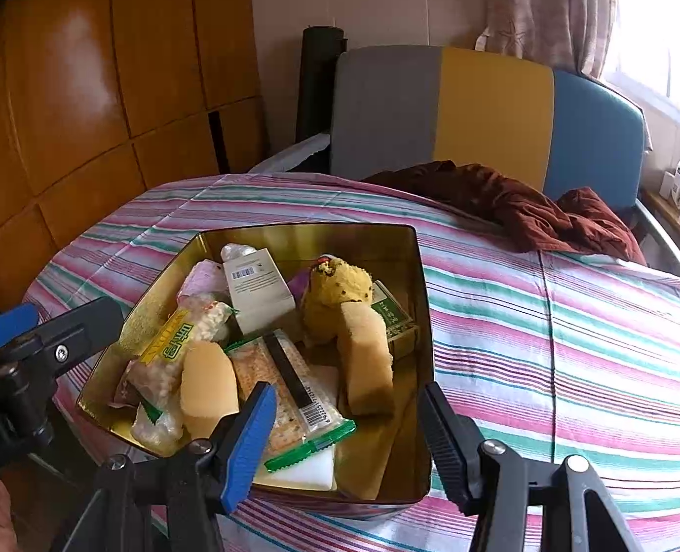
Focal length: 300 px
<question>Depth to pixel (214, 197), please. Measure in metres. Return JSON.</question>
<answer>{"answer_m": 0.607}</answer>
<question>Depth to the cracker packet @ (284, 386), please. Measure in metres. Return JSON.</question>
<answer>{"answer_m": 0.187}</answer>
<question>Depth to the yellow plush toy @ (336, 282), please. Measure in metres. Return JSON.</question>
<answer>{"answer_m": 0.227}</answer>
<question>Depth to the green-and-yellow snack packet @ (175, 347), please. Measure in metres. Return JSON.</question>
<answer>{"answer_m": 0.195}</answer>
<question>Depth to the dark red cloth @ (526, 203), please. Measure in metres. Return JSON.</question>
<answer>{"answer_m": 0.377}</answer>
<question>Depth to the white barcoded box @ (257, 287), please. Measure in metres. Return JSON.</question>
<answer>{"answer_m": 0.262}</answer>
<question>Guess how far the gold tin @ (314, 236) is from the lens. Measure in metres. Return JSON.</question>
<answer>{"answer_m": 0.358}</answer>
